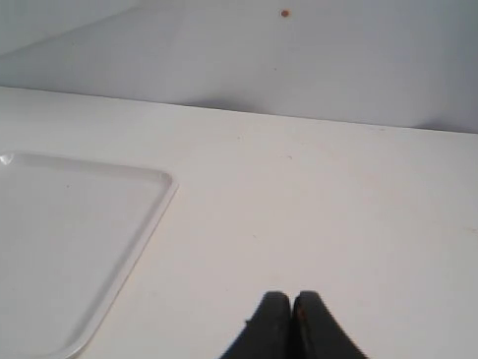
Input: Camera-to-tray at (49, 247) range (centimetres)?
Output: 41.0cm
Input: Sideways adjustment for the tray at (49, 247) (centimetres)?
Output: left 19.4cm
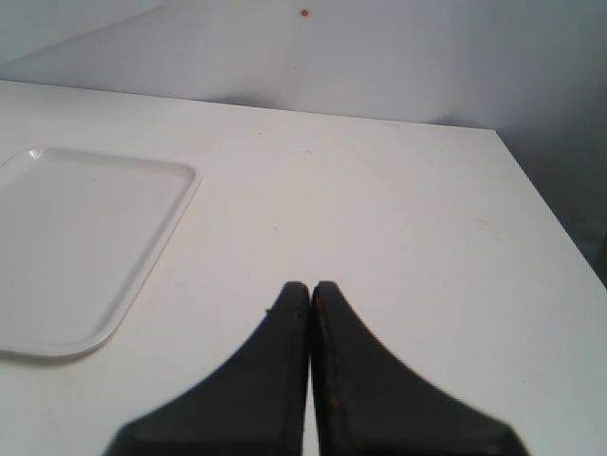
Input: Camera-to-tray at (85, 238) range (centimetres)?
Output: 41.1cm
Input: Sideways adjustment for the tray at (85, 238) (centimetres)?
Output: left 18.7cm
